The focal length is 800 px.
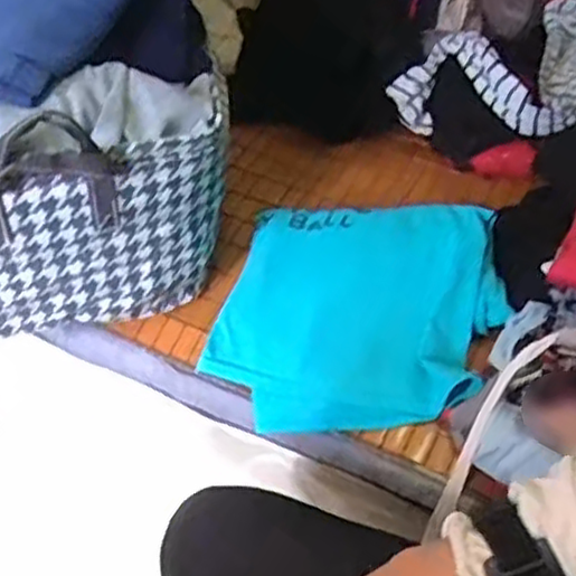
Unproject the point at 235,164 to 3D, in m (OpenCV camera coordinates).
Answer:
(-0.058, -0.135, 0.880)

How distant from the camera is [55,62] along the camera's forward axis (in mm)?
587

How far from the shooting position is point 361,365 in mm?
704

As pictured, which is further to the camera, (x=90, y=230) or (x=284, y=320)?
(x=284, y=320)

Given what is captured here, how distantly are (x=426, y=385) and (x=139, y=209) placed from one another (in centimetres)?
28.5

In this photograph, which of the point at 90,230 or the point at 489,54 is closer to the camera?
the point at 90,230

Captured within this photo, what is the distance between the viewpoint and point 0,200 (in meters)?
0.61

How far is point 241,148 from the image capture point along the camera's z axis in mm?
903

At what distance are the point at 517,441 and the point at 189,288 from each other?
329 mm

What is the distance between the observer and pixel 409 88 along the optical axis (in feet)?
2.87

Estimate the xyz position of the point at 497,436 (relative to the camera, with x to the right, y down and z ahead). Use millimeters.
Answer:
(160, 114, 609)

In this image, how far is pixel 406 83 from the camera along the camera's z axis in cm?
87.8

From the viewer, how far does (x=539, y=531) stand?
380mm

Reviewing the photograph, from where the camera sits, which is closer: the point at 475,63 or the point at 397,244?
the point at 397,244

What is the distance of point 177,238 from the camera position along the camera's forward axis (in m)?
0.69

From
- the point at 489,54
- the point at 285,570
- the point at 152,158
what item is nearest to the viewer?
the point at 285,570

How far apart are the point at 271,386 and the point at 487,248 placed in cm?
23.4

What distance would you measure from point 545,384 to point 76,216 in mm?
380

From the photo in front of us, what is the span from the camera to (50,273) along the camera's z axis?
665mm

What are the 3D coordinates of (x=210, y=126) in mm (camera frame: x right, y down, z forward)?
(-61, -127, 636)

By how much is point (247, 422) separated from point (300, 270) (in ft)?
0.49

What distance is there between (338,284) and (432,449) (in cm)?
17.2

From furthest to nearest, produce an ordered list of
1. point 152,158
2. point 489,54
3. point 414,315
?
point 489,54
point 414,315
point 152,158
